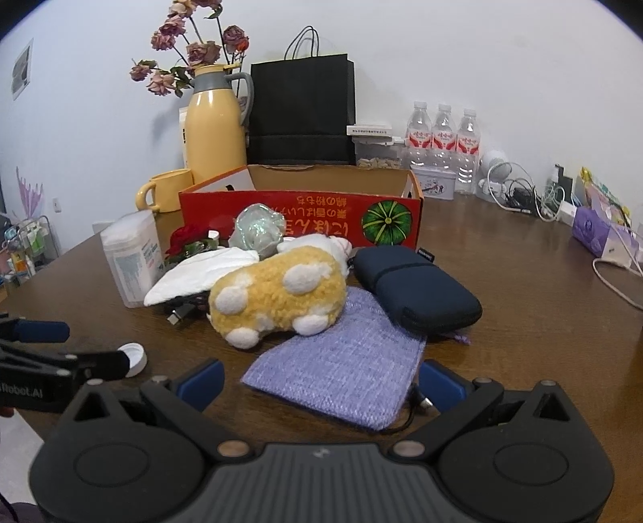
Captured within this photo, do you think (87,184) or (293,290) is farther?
(87,184)

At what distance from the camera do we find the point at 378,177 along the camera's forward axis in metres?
0.52

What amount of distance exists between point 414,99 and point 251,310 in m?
0.70

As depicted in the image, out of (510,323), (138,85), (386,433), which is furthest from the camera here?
(138,85)

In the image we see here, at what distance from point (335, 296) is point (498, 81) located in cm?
76.2

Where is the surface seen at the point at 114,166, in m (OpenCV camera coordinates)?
(-0.835, -0.495, 0.908)

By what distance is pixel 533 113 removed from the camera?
20.97 inches

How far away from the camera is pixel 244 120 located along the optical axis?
552 mm

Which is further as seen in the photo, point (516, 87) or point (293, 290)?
point (516, 87)

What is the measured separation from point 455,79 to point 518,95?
17.6 centimetres

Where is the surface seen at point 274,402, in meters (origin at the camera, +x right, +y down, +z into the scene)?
(-0.030, 0.069, 0.175)

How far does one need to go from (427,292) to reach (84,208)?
1545mm

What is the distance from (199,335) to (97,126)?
1245 millimetres

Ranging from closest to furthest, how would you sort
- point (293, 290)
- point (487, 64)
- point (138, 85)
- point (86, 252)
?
point (293, 290) < point (86, 252) < point (487, 64) < point (138, 85)

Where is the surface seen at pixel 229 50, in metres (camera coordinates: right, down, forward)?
(-0.214, -0.545, 0.493)

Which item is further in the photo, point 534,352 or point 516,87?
point 516,87

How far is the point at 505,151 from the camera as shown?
0.61 m

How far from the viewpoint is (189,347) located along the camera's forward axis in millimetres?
215

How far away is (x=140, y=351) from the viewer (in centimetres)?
19.3

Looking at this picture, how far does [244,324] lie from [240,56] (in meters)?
0.59

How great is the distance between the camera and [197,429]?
0.201ft

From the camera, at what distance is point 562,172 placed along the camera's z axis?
564 mm

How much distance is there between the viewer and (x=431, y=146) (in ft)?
2.05
